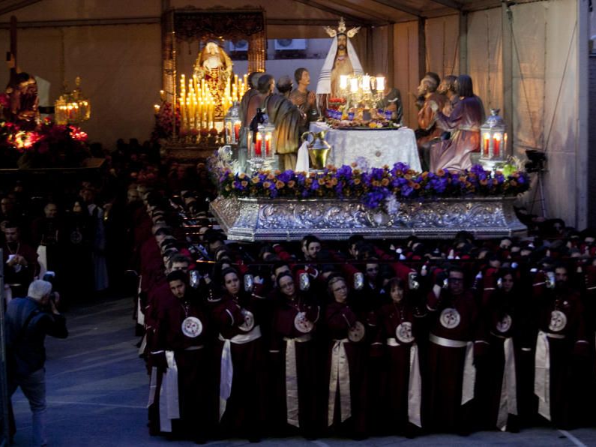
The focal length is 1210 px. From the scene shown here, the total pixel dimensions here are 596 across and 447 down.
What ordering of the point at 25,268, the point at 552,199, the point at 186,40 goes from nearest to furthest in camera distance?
the point at 25,268, the point at 552,199, the point at 186,40

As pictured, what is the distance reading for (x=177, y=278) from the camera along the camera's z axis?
34.3 ft

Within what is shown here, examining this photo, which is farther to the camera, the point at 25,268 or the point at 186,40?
the point at 186,40

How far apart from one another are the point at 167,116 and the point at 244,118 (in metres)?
8.86

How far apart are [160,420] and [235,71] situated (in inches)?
720

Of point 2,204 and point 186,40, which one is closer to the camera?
point 2,204

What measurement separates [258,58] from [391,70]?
3475 mm

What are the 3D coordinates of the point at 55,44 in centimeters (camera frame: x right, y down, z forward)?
(-560, -413, 2798)

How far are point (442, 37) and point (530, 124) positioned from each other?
6040 mm

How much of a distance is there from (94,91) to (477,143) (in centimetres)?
1415

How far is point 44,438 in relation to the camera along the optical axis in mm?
10352

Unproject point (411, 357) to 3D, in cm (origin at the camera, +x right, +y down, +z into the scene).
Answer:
(101, 118, 1067)

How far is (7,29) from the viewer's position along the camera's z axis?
27.6 meters

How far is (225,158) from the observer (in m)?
17.4

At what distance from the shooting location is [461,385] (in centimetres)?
1074

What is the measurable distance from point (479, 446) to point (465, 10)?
12.7 m

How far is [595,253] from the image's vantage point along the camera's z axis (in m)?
11.8

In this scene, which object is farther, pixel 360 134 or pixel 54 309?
pixel 360 134

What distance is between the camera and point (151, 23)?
2795 centimetres

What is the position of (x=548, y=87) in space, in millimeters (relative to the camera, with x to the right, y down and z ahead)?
(3533, -1920, 16987)

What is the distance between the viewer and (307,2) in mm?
27657

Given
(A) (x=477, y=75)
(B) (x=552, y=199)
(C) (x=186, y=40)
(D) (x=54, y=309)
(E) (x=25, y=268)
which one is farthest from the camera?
(C) (x=186, y=40)

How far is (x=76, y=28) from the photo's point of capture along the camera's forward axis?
28.0 m
